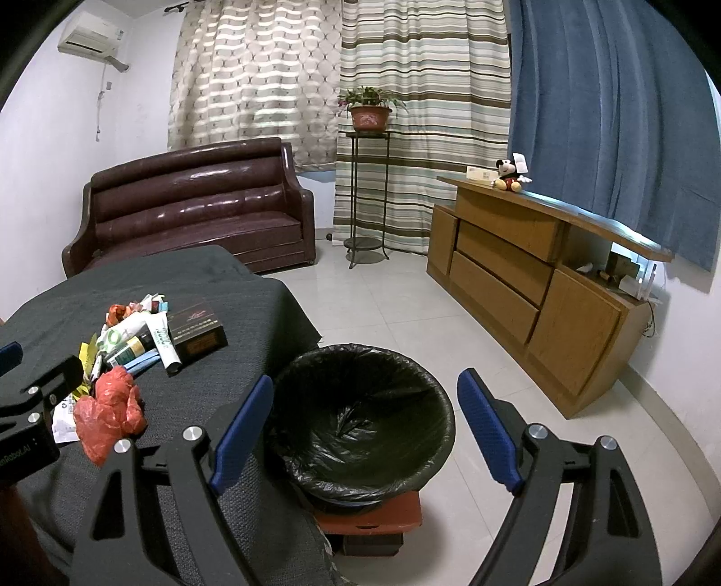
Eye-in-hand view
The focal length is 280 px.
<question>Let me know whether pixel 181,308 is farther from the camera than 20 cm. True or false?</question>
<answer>True.</answer>
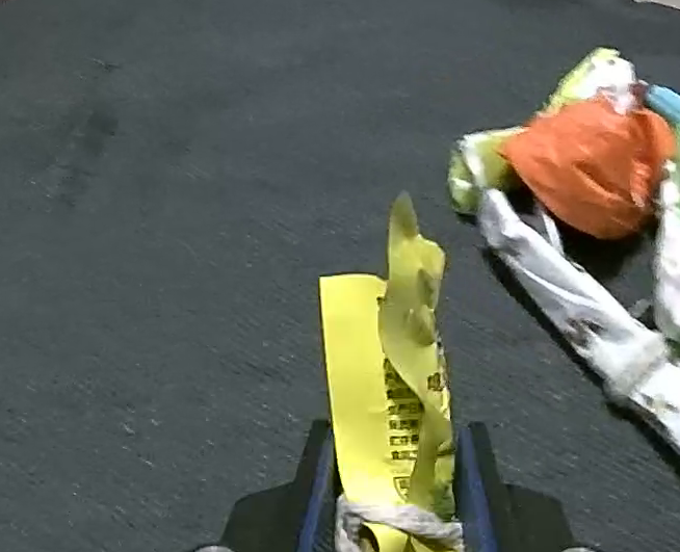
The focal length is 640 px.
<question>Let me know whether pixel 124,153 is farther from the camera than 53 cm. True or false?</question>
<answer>False.</answer>
